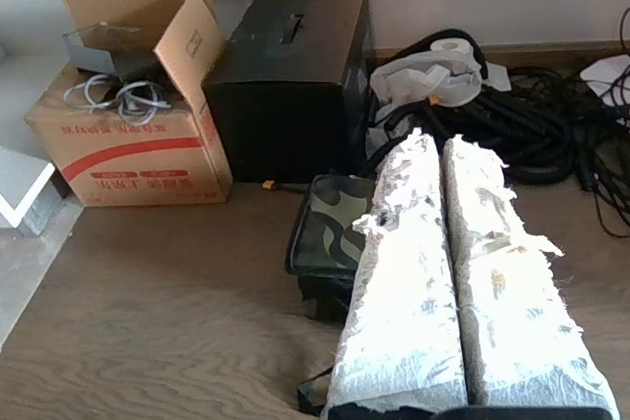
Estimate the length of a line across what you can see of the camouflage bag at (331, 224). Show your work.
Physical size ~ 24.1 cm
Edges: (309, 314), (344, 176)
Apparent size = sqrt((344 - 309)**2 + (314 - 176)**2) = 142 px
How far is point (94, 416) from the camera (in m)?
0.777
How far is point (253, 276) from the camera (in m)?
0.939
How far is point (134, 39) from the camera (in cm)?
106.7
